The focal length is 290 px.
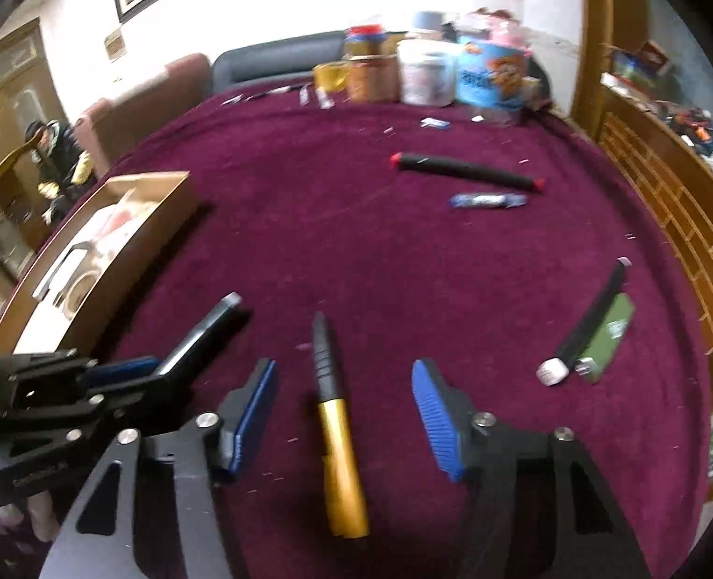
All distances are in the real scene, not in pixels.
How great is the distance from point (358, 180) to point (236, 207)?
112mm

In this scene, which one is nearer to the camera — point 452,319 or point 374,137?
point 452,319

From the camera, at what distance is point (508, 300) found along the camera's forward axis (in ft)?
0.522

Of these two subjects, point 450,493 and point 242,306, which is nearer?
point 450,493

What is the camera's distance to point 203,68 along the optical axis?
116.1 cm

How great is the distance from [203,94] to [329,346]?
187.4 cm

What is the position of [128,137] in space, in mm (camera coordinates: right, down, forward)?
(-1088, -734, 910)

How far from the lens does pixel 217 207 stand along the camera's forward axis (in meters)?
0.239

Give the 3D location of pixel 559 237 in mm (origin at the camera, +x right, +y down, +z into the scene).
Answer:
(165, -41, 188)

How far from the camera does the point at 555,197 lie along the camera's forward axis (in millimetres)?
219

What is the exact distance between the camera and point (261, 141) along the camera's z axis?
319 mm

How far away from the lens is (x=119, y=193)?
0.872 feet

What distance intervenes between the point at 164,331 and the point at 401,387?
15.4cm

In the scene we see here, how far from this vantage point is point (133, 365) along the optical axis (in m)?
0.124

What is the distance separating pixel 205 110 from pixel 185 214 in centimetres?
44.2

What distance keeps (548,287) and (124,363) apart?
268mm

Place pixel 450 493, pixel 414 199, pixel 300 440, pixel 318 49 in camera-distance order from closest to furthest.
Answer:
1. pixel 450 493
2. pixel 300 440
3. pixel 414 199
4. pixel 318 49

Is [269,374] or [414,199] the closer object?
[269,374]

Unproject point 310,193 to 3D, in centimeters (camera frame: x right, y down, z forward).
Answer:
(-3.9, -8.3, 23.6)

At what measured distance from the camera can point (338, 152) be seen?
278 millimetres

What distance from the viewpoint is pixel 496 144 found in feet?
0.923

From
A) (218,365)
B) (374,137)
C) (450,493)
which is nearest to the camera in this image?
(450,493)

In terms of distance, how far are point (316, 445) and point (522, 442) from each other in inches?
3.61
